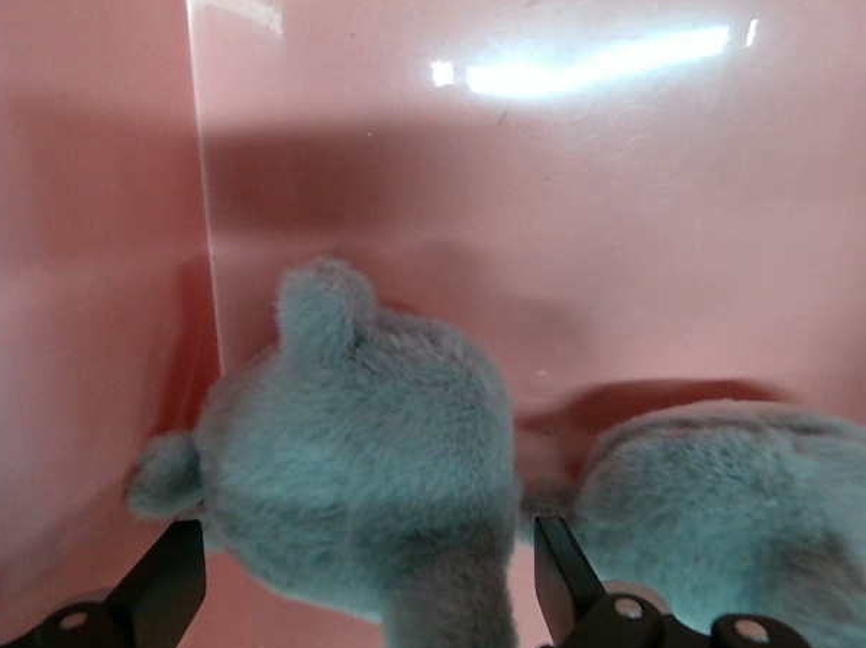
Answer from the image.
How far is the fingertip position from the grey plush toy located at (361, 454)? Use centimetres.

4.4

